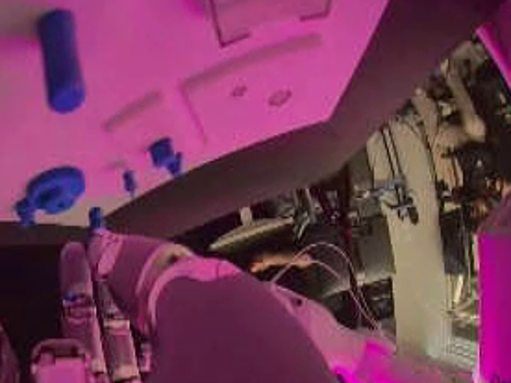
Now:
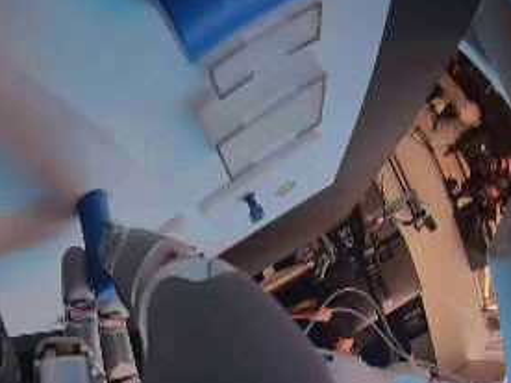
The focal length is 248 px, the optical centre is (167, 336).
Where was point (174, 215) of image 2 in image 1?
[153, 91]
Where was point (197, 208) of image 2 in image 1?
[179, 87]
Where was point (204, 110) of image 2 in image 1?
out of view
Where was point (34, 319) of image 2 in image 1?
out of view
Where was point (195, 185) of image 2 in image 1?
[180, 56]
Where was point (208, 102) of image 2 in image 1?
out of view
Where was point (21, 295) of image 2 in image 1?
out of view
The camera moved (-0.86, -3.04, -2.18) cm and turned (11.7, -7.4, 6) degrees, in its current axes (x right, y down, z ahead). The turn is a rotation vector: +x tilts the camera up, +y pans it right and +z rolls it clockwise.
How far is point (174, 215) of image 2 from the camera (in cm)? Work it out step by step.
Match in image 1: (153, 91)
Lens distortion: too large to triangulate
Estimated depth: about 19.5 cm
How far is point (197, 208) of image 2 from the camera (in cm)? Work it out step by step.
Match in image 1: (179, 87)
Lens distortion: too large to triangulate
Estimated depth: about 19.8 cm
